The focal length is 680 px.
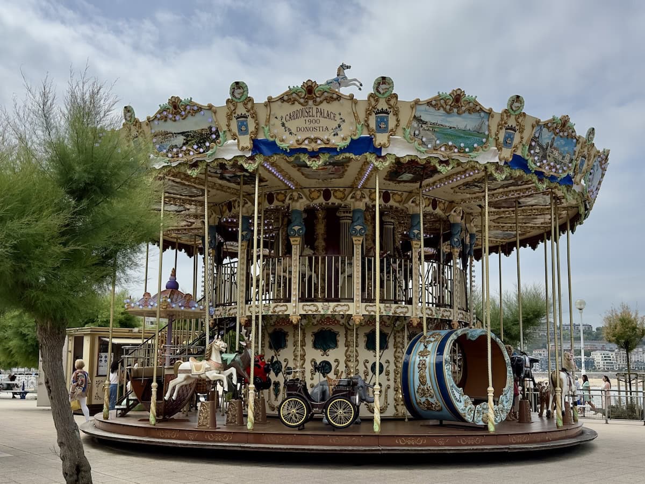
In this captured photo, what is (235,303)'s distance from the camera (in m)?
15.6

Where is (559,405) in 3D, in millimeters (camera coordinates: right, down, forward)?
(4633, 3185, 13258)

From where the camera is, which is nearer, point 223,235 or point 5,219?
point 5,219

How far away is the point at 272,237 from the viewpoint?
60.0 feet

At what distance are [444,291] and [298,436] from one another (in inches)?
240

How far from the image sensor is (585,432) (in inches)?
549

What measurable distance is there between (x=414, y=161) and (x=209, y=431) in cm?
619

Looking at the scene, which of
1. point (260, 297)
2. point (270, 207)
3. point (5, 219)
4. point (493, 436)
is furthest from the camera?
point (270, 207)

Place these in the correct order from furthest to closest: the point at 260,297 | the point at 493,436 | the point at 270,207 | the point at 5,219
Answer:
the point at 270,207 > the point at 260,297 > the point at 493,436 > the point at 5,219

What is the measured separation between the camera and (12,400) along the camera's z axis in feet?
101

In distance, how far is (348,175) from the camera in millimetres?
14359

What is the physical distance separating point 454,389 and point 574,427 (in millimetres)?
2869

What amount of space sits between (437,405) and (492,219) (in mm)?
7363

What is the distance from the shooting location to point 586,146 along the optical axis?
1397 centimetres

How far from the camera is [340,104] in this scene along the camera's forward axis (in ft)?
39.2

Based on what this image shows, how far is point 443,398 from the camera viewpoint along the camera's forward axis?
39.4 feet

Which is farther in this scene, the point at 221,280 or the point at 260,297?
the point at 221,280

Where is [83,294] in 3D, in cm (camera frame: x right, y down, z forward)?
(-269, 60, 763)

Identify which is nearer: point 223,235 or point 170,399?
point 170,399

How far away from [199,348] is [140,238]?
26.3 ft

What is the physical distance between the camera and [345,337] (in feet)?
48.5

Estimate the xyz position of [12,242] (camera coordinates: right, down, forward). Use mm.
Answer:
(-3074, 3, 6738)

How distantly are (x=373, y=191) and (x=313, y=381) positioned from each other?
172 inches
